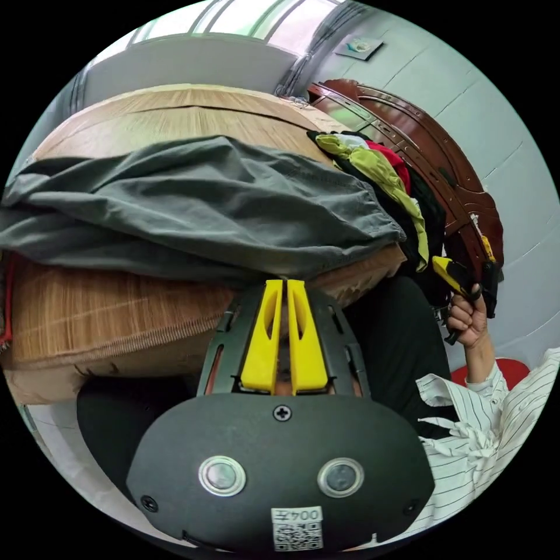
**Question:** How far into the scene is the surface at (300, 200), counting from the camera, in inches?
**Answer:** 8.5

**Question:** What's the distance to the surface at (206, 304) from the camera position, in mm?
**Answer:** 171

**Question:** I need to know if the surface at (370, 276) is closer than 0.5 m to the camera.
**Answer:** Yep.

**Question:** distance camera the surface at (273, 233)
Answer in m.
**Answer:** 0.217

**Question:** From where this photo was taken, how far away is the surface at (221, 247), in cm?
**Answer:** 16.1

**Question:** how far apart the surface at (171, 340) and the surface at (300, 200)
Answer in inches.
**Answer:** 9.4

